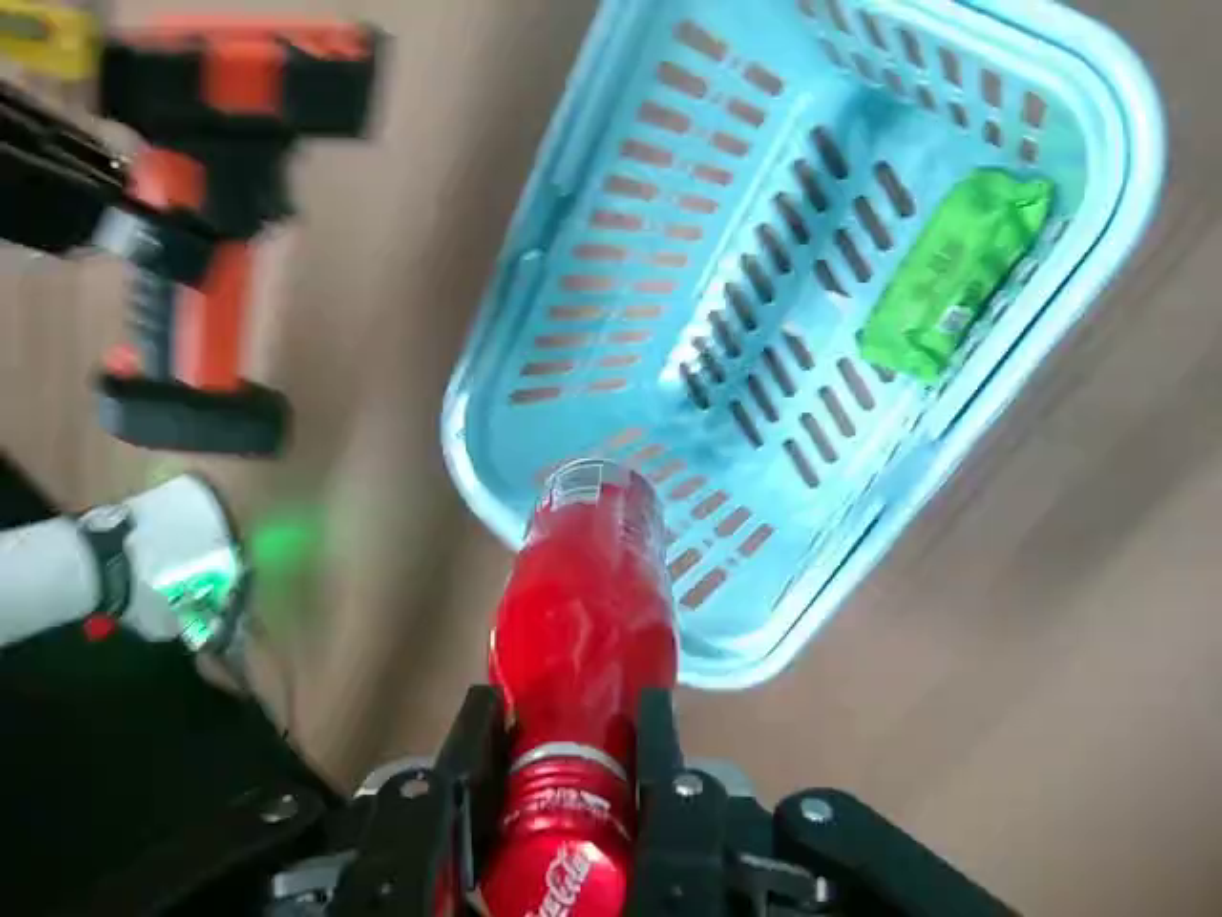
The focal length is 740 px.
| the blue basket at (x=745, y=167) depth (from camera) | 46 cm |
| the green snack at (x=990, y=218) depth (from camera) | 38 cm |
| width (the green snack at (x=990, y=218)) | 5 cm |
